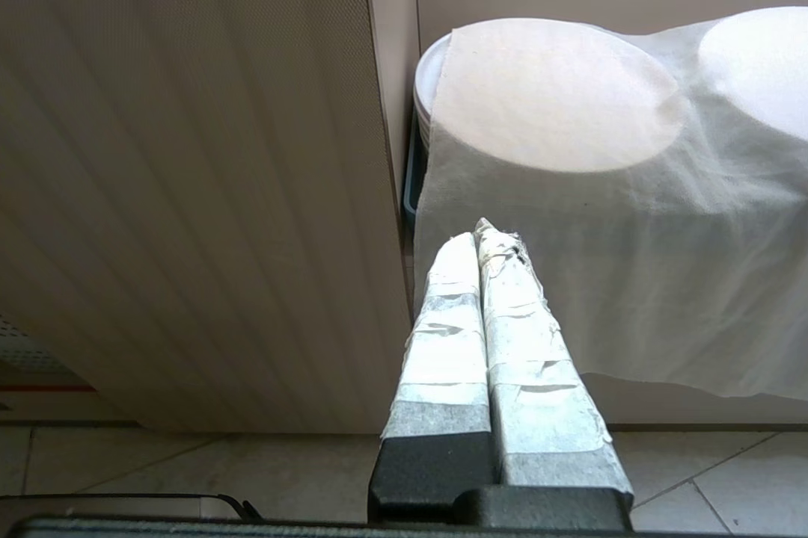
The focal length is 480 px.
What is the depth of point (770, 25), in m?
0.472
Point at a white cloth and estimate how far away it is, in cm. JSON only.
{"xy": [717, 229], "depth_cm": 37.2}
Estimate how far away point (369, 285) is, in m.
0.417
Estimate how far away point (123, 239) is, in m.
0.383
